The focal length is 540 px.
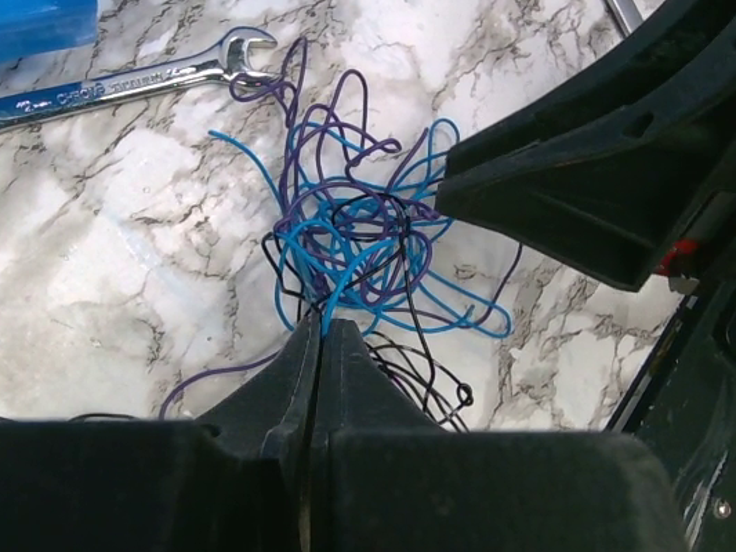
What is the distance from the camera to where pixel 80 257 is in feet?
0.679

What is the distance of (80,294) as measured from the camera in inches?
8.10

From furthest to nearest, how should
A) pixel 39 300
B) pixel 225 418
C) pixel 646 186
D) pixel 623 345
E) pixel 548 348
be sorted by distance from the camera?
pixel 623 345, pixel 548 348, pixel 39 300, pixel 646 186, pixel 225 418

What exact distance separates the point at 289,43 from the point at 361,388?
0.210 meters

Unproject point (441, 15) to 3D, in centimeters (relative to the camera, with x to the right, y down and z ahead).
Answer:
(4.0, -14.3, 29.4)

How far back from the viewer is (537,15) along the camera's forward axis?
32.3 centimetres

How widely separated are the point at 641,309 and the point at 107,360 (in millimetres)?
293

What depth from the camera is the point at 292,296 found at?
240 millimetres

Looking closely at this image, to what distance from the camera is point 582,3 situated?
34.0 centimetres

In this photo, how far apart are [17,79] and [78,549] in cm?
23.2

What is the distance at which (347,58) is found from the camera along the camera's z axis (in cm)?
26.6

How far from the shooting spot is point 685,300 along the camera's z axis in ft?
1.132

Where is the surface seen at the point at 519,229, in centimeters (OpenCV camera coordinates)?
(5.8, -1.8, 20.7)

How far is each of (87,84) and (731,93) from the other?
0.219 metres

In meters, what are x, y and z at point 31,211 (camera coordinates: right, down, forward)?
(-0.129, -0.025, 0.202)

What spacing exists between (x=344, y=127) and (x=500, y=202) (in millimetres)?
97

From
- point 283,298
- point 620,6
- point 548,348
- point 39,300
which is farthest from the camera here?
point 620,6

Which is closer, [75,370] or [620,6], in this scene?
[75,370]

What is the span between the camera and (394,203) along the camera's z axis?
261 millimetres

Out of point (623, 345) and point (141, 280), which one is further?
point (623, 345)

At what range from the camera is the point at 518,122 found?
0.205m

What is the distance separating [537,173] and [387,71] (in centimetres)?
12.4

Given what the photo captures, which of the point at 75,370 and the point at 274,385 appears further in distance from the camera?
the point at 75,370
